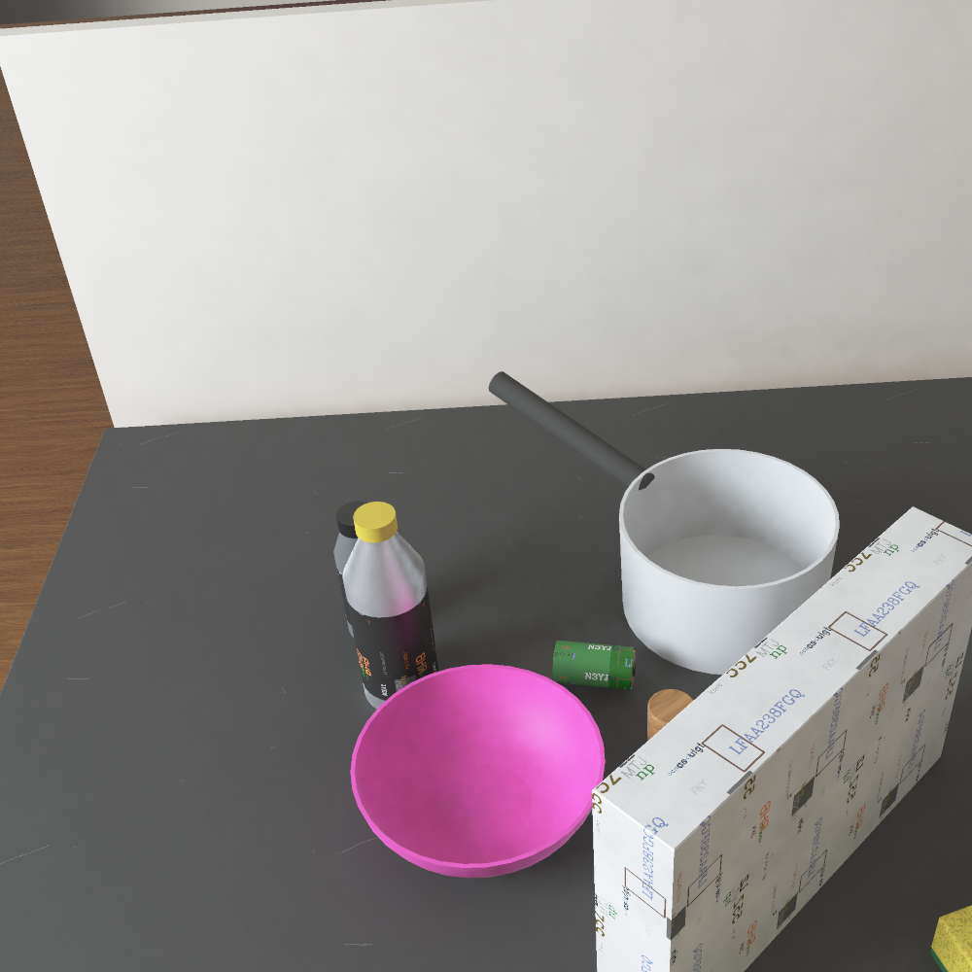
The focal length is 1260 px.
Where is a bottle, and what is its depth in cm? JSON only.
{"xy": [388, 606], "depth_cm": 90.7}
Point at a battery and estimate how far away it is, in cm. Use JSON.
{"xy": [594, 665], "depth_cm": 96.7}
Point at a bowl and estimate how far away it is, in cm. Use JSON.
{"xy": [477, 770], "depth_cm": 92.7}
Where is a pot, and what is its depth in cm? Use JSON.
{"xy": [705, 539], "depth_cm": 110.6}
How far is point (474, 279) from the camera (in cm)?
126.2
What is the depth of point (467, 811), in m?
0.900
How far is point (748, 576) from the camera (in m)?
1.066
